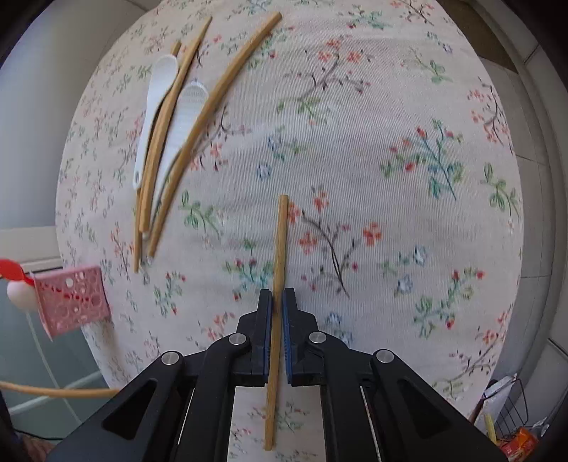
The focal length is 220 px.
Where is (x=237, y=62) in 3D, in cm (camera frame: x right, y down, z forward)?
(-3.0, -13.4, 12.3)

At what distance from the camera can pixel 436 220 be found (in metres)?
0.092

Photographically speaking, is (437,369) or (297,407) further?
(297,407)

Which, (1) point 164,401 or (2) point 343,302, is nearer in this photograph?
(1) point 164,401

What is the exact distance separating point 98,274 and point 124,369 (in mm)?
158

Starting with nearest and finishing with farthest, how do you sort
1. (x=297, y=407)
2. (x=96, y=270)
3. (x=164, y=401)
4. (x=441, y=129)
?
1. (x=164, y=401)
2. (x=441, y=129)
3. (x=297, y=407)
4. (x=96, y=270)

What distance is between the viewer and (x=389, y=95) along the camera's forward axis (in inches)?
3.68

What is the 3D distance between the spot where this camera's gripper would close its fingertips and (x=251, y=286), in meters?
0.020

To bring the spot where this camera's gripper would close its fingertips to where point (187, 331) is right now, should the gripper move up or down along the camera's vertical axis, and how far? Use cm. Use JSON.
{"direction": "down", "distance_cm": 4.0}

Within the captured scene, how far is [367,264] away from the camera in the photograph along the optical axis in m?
0.109

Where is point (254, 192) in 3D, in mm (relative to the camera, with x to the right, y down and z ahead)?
(-13, -28, 127)

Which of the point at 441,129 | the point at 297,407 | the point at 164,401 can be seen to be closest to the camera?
the point at 164,401

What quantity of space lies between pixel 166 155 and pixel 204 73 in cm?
8.0

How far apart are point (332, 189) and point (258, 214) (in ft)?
0.149

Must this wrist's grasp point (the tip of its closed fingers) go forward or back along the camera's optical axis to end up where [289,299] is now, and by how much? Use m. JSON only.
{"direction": "back", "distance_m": 0.019}

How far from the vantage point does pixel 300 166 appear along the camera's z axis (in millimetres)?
116

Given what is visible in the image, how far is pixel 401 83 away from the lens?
3.52 inches

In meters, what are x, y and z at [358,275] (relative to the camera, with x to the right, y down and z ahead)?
(0.044, 0.019, 0.111)

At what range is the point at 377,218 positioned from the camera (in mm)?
105

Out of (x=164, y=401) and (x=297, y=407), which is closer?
(x=164, y=401)

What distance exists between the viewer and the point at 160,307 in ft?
0.557

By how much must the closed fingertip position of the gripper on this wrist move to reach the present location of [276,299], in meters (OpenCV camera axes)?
(-0.002, -0.001, -0.003)

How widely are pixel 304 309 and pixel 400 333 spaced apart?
0.061 metres

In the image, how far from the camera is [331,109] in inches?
4.20

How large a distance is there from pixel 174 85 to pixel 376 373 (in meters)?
0.236

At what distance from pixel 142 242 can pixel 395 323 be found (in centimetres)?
20.3

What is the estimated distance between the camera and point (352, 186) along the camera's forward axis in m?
0.107
